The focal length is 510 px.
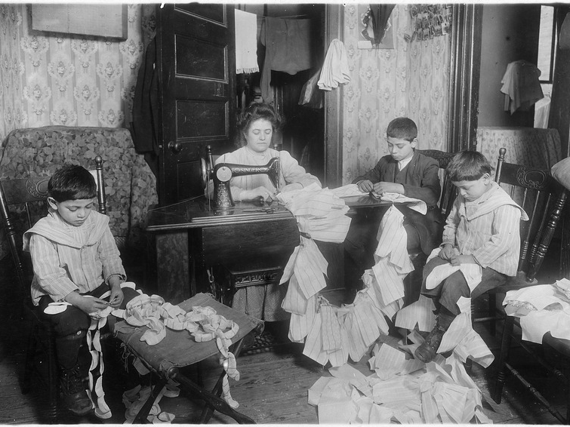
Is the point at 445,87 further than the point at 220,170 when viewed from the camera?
Yes

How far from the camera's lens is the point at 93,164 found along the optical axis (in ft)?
13.8

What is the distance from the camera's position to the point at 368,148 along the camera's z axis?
4645 mm

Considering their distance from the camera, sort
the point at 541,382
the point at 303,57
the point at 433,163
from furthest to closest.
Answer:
the point at 303,57
the point at 433,163
the point at 541,382

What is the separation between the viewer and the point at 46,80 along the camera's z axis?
4354mm

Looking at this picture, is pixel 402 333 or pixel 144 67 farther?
pixel 144 67

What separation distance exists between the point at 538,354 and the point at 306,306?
1073 millimetres

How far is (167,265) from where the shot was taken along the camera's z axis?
92.0 inches

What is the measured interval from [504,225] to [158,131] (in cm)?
258

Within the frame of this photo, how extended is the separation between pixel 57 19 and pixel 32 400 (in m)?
3.13

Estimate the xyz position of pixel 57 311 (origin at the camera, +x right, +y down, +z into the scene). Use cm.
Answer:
(-91, 40, 205)

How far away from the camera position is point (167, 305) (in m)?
2.13

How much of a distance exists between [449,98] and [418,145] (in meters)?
0.64

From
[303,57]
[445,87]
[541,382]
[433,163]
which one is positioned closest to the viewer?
[541,382]

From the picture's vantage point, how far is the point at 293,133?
5496mm

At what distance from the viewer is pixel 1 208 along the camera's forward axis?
238 cm

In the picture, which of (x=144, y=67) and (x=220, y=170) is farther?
(x=144, y=67)

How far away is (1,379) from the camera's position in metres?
2.64

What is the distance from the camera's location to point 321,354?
2.63 m

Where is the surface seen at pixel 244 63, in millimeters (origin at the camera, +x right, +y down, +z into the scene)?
(-359, -1318, 4492)

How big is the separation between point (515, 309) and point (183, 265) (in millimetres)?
1472

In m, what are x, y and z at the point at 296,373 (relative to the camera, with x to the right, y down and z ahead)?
(0.06, 0.84, 2.68)

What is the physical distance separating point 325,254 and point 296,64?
7.32 feet
